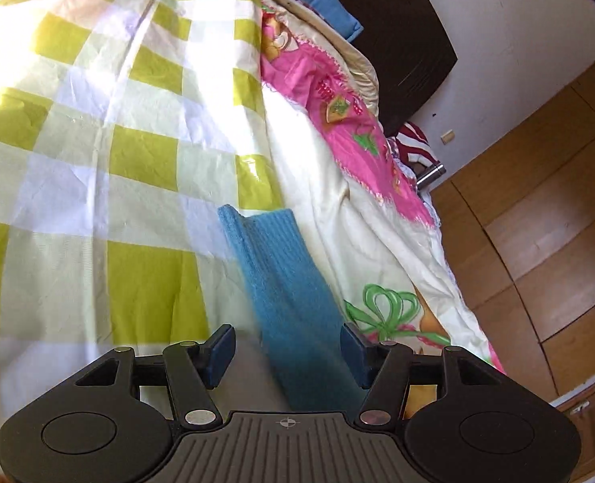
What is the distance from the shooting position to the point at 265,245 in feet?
0.71

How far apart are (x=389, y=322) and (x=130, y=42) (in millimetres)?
366

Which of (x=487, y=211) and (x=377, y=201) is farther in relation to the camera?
(x=487, y=211)

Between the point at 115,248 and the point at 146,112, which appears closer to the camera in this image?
the point at 115,248

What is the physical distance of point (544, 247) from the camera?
1309 millimetres

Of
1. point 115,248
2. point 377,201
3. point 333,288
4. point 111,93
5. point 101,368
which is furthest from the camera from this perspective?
point 377,201

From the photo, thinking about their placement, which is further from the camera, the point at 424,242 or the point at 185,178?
the point at 424,242

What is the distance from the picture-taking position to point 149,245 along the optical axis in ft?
0.49

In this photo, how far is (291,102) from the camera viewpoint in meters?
0.32

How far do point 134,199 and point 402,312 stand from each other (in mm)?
251

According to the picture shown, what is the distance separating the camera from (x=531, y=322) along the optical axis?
50.84 inches

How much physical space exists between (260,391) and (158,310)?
7.0 centimetres

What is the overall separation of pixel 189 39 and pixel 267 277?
281mm

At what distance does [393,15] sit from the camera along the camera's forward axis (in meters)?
0.66

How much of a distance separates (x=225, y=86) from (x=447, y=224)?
1.81 m

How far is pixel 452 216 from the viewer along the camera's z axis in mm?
1734

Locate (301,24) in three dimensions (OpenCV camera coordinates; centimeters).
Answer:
(1.1, -42.2, 46.4)

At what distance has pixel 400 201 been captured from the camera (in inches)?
30.30

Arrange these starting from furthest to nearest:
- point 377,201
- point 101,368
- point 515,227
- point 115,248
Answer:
1. point 515,227
2. point 377,201
3. point 115,248
4. point 101,368

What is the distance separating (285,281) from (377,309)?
0.11 meters

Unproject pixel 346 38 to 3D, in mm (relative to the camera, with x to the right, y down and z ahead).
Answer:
(123, -505, 609)

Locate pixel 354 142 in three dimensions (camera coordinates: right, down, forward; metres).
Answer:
(0.115, -0.200, 0.570)

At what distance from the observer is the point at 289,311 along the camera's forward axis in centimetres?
18.5
